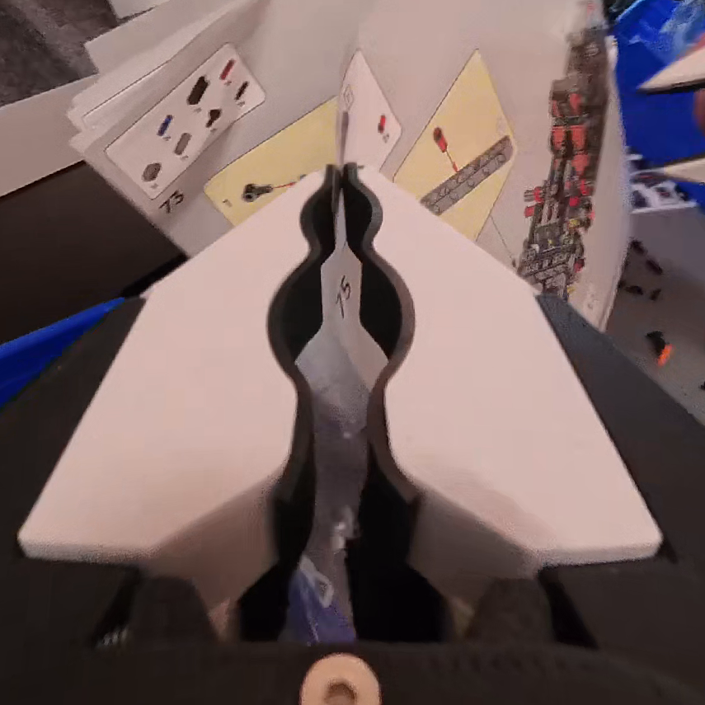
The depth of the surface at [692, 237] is 71.2cm.
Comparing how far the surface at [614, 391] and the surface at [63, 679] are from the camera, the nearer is the surface at [63, 679].
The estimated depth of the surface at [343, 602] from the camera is 33.0cm.
